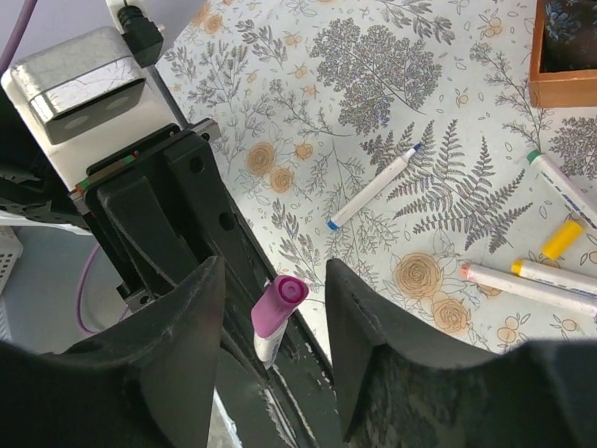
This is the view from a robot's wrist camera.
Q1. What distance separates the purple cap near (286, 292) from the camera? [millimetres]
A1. 146 millimeters.

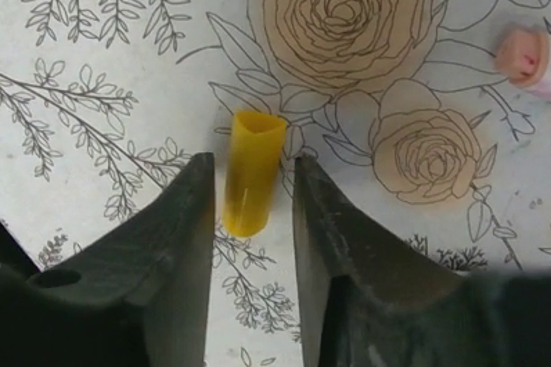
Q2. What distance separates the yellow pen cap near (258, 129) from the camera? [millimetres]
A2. 144 millimeters.

